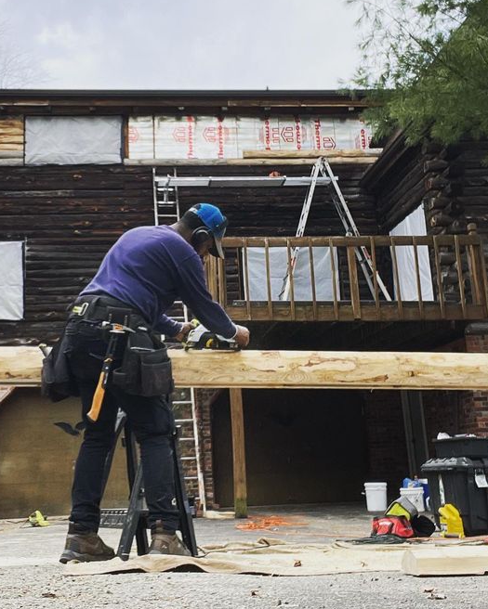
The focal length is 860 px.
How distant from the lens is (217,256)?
4.87 meters

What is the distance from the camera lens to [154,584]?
3.45 meters

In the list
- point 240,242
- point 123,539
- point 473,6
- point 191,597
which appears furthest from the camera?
point 240,242

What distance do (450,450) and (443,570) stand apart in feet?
16.4

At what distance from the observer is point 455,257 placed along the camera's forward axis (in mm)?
13620

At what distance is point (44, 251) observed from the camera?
15.8 metres

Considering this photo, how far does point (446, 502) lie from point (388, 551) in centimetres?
350

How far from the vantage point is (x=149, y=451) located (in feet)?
14.6

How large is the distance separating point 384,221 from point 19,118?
7.38 metres

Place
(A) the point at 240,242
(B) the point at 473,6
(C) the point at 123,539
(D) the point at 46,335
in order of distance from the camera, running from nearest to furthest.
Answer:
(C) the point at 123,539
(B) the point at 473,6
(A) the point at 240,242
(D) the point at 46,335

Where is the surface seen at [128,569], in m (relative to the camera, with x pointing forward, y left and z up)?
(3.86, 0.51, -1.17)

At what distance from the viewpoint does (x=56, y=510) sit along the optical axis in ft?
49.4

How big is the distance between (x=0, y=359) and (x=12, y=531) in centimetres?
705

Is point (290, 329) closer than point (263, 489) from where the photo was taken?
Yes

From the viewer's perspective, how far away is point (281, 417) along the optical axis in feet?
58.3

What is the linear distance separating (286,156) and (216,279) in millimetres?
4496

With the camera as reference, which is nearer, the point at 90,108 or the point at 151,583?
the point at 151,583

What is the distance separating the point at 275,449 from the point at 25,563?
42.7ft

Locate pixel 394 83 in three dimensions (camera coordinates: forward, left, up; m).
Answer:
(9.85, -1.74, 2.56)

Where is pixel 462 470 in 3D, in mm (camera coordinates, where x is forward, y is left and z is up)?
(8453, -2077, -1573)

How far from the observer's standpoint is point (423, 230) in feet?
48.9

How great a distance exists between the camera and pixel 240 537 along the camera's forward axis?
29.8 ft

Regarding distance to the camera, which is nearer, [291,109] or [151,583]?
[151,583]
